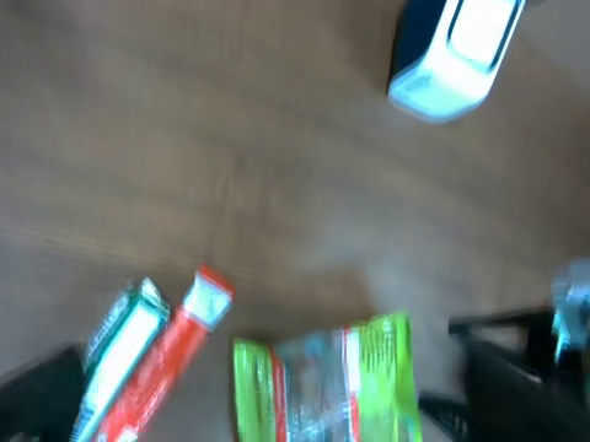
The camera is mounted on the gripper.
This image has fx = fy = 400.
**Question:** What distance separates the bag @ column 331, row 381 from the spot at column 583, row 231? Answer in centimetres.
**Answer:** Best guess: 48.6 centimetres.

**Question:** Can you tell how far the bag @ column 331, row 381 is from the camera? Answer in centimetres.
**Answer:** Its depth is about 34.4 centimetres.

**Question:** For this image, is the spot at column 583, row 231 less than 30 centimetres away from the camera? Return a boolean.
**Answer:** false

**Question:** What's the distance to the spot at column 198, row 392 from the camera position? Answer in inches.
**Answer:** It's roughly 11.2 inches from the lens.

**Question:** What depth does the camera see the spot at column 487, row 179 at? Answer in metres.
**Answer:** Somewhere near 0.481 metres.

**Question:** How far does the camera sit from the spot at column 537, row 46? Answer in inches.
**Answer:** 21.4 inches from the camera.

